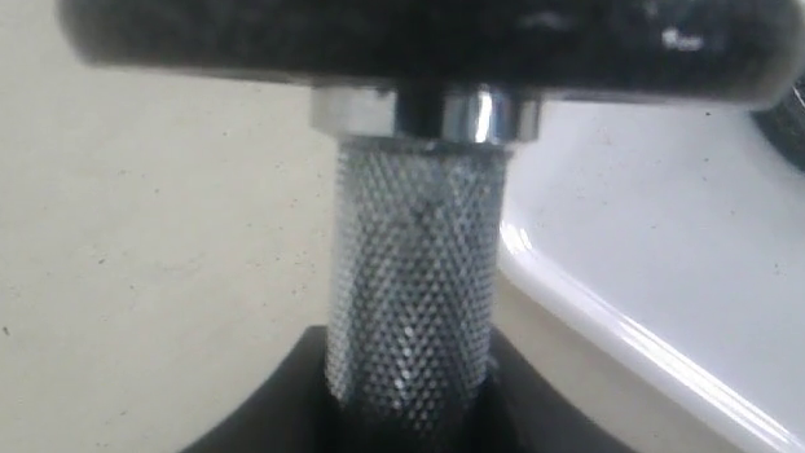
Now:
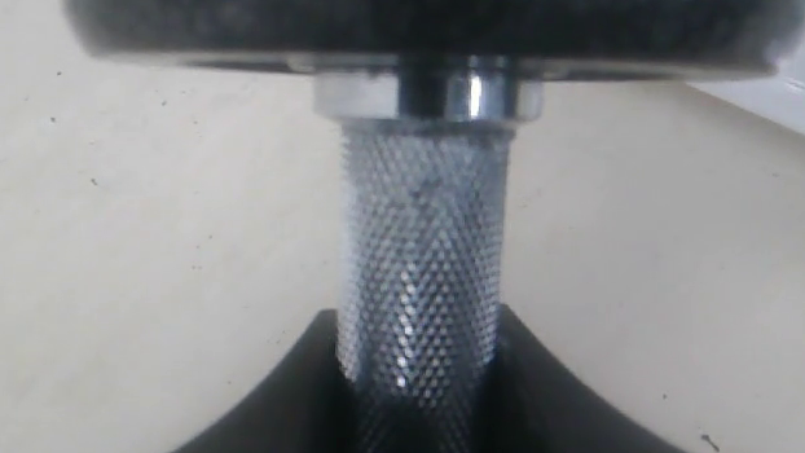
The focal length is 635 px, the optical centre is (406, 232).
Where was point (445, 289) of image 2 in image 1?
moved
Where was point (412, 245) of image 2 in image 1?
moved
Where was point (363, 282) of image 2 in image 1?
moved
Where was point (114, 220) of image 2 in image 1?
[38, 361]
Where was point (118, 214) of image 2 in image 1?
[44, 354]
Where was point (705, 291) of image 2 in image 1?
out of view
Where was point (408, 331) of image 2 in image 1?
moved
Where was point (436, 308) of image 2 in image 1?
moved
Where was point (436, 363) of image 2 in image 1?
moved
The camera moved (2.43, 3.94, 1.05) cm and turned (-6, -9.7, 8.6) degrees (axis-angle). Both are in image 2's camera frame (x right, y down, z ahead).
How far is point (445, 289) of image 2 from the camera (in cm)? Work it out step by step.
Same point in image 1: it moved, so can't triangulate
Estimated depth ≈ 9.1 cm
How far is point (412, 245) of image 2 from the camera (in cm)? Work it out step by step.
Same point in image 1: it moved, so can't triangulate
Estimated depth ≈ 8.9 cm
